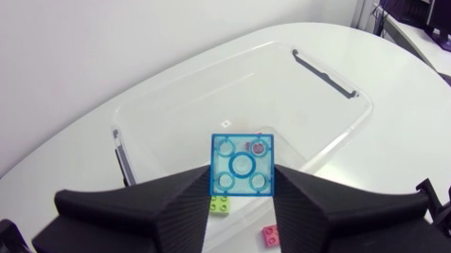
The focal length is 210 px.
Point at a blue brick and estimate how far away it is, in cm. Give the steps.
Pixel: (243, 164)
Opposite edges: (242, 134), (242, 196)
Apparent span = 196 - 134 = 62 px
Actual span ≈ 3.1 cm
Depth = focal length · actual span / apparent span = 210 · 3.1 / 62 = 10.5 cm
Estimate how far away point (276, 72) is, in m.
0.353
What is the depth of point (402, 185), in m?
0.326
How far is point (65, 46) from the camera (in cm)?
34.2
